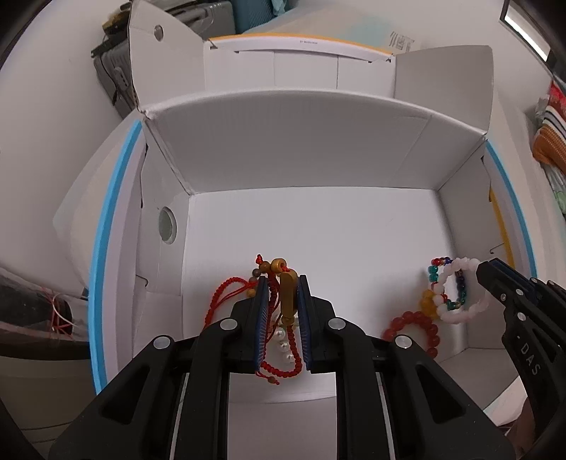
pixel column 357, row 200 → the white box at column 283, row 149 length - 105 millimeters.
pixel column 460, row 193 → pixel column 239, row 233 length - 270 millimeters.
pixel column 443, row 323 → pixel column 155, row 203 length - 316 millimeters.
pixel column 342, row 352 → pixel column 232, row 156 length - 174 millimeters.
